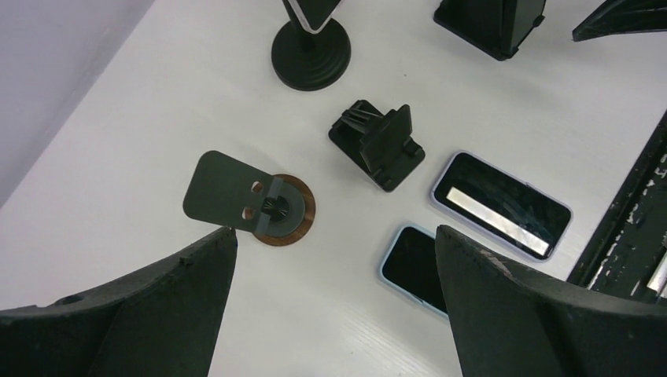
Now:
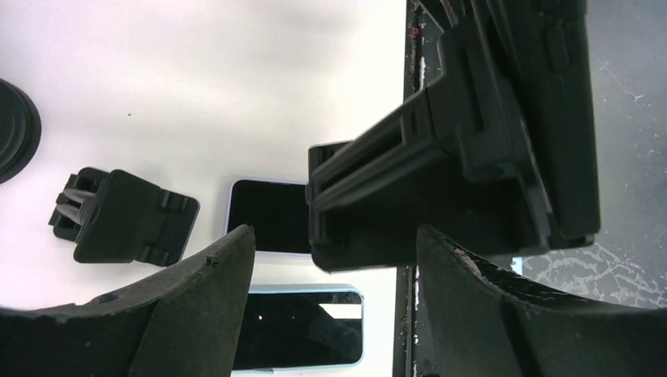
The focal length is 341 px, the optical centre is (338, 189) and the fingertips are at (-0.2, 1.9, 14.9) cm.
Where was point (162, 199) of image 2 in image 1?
[405, 140]
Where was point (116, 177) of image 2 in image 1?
[405, 109]
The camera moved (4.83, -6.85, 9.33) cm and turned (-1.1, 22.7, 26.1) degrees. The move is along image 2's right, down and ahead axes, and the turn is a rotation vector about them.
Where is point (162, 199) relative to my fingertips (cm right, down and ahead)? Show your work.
Same point in image 1: (405, 140)
Lens distortion: small
Corrected for the turn = (405, 140) rotated by (1.1, -22.7, -26.1) degrees = (242, 139)
Disparity in x = 242 - 162 = 80 px
Pixels from centre = 242 - 338 = -96 px
Depth = (focal length × move right - pixels from centre × move ahead) / disparity = (341 × 4.83 - (-96) × 9.33) / 80 = (1647.03 - (-895.68)) / 80 = 2542.71 / 80 = 31.8 cm
Right of the camera = (x - centre x) × depth / focal length = (162 - 338) × 31.8 / 341 = -16.4 cm
Down from the camera = (y - centre y) × depth / focal length = (199 - 189) × 31.8 / 341 = 0.9 cm
From the fingertips = (right, down, depth) - fingertips = (-16.4, 0.9, 31.8) - (-0.2, 1.9, 14.9) = (-16.2, -1.0, 16.9) cm
Between the fingers? no
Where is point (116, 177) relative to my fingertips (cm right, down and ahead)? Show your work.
Same point in image 1: (405, 109)
Lens distortion: small
Corrected for the turn = (405, 109) rotated by (1.1, -22.7, -26.1) degrees = (228, 110)
Disparity in x = 228 - 116 = 112 px
Pixels from centre = 228 - 338 = -110 px
Depth = (focal length × move right - pixels from centre × move ahead) / disparity = (341 × 4.83 - (-110) × 9.33) / 112 = (1647.03 - (-1026.3)) / 112 = 2673.33 / 112 = 23.9 cm
Right of the camera = (x - centre x) × depth / focal length = (116 - 338) × 23.9 / 341 = -15.6 cm
Down from the camera = (y - centre y) × depth / focal length = (177 - 189) × 23.9 / 341 = -0.8 cm
From the fingertips = (right, down, depth) - fingertips = (-15.6, -0.8, 23.9) - (-0.2, 1.9, 14.9) = (-15.4, -2.7, 9.0) cm
Between the fingers? no
